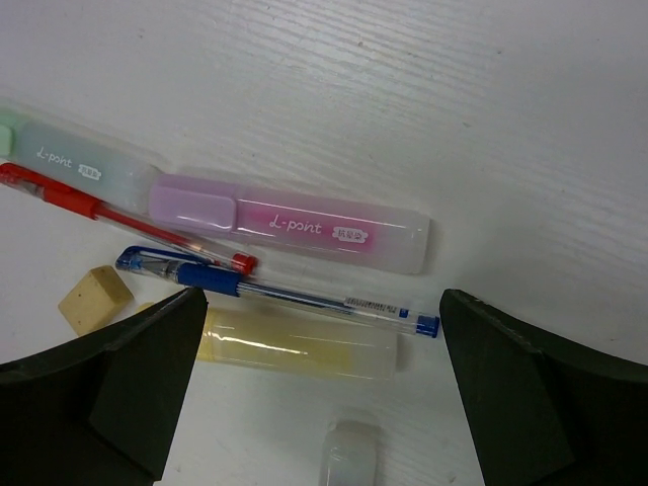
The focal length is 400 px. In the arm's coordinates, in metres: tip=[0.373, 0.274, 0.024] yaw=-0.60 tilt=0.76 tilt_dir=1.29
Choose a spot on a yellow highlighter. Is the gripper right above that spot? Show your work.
Yellow highlighter: pixel (294, 344)
Spot straight below the gripper: (333, 285)
Gap right in the image ≈ -0.014 m
Gap up in the image ≈ -0.023 m
Image right, in the arm's axes = (cos(yaw), sin(yaw)) = (cos(-0.60), sin(-0.60)) = (0.825, -0.565)
Image up, in the arm's axes = (-sin(yaw), cos(yaw)) = (0.565, 0.825)
Move = gap right × image right + gap up × image up = -0.014 × (0.825, -0.565) + (-0.023) × (0.565, 0.825) = (-0.025, -0.011) m
New position = tip + move = (0.373, 0.274) + (-0.025, -0.011) = (0.348, 0.263) m
Length of the move = √((-0.025)² + (-0.011)²) = 0.027 m
Lined up (within 0.02 m)? 0.027 ≥ 0.02, so no
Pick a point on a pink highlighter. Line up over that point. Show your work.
Pink highlighter: pixel (294, 225)
Spot straight below the gripper: (333, 285)
Gap right in the image ≈ -0.012 m
Gap up in the image ≈ 0.026 m
Image right, in the arm's axes = (cos(yaw), sin(yaw)) = (cos(-0.60), sin(-0.60)) = (0.825, -0.565)
Image up, in the arm's axes = (-sin(yaw), cos(yaw)) = (0.565, 0.825)
Move = gap right × image right + gap up × image up = -0.012 × (0.825, -0.565) + 0.026 × (0.565, 0.825) = (0.005, 0.028) m
New position = tip + move = (0.373, 0.274) + (0.005, 0.028) = (0.378, 0.302) m
Length of the move = √(0.005² + 0.028²) = 0.028 m
Lined up already (within 0.02 m)? 0.028 ≥ 0.02, so no
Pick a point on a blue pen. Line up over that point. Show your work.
Blue pen: pixel (274, 292)
Spot straight below the gripper: (333, 285)
Gap right in the image ≈ -0.025 m
Gap up in the image ≈ -0.004 m
Image right, in the arm's axes = (cos(yaw), sin(yaw)) = (cos(-0.60), sin(-0.60)) = (0.825, -0.565)
Image up, in the arm's axes = (-sin(yaw), cos(yaw)) = (0.565, 0.825)
Move = gap right × image right + gap up × image up = -0.025 × (0.825, -0.565) + (-0.004) × (0.565, 0.825) = (-0.023, 0.011) m
New position = tip + move = (0.373, 0.274) + (-0.023, 0.011) = (0.350, 0.285) m
Length of the move = √((-0.023)² + 0.011²) = 0.025 m
Lined up already (within 0.02 m)? 0.025 ≥ 0.02, so no
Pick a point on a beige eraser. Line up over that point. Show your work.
Beige eraser: pixel (93, 297)
Spot straight below the gripper: (333, 285)
Gap right in the image ≈ -0.116 m
Gap up in the image ≈ -0.011 m
Image right, in the arm's axes = (cos(yaw), sin(yaw)) = (cos(-0.60), sin(-0.60)) = (0.825, -0.565)
Image up, in the arm's axes = (-sin(yaw), cos(yaw)) = (0.565, 0.825)
Move = gap right × image right + gap up × image up = -0.116 × (0.825, -0.565) + (-0.011) × (0.565, 0.825) = (-0.102, 0.056) m
New position = tip + move = (0.373, 0.274) + (-0.102, 0.056) = (0.271, 0.330) m
Length of the move = √((-0.102)² + 0.056²) = 0.116 m
Lined up already (within 0.02 m)? 0.116 ≥ 0.02, so no
